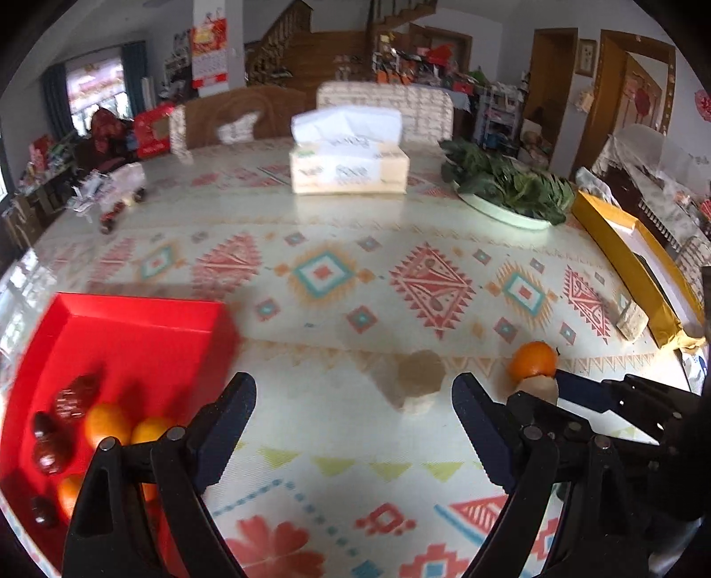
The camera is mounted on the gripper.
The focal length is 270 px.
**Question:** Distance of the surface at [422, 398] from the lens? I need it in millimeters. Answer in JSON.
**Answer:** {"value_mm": 128}

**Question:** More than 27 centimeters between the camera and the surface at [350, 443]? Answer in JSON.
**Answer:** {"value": false}

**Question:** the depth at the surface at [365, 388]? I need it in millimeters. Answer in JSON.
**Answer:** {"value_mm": 160}

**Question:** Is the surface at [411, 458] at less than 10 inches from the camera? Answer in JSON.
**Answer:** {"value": true}

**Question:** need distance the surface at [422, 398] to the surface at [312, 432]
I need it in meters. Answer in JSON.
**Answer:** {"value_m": 0.064}

